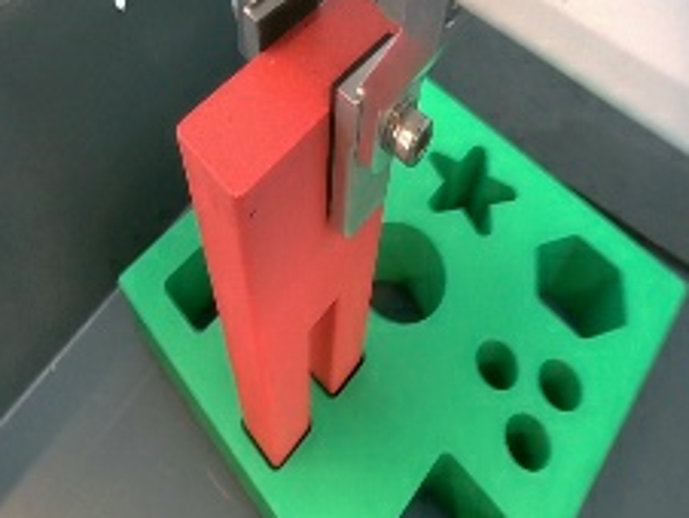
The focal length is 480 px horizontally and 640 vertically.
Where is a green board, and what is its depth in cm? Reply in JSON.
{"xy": [513, 333], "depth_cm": 25.3}
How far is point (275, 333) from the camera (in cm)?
15.3
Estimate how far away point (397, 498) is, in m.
0.22
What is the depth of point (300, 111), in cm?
11.4
